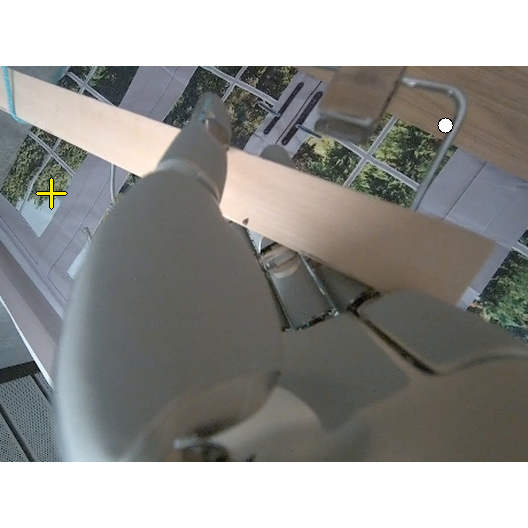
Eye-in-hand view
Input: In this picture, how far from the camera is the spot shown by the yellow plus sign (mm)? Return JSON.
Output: {"result_mm": 655}
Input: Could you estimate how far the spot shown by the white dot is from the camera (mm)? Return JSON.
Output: {"result_mm": 474}
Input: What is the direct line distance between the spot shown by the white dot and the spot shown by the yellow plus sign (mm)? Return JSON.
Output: {"result_mm": 919}
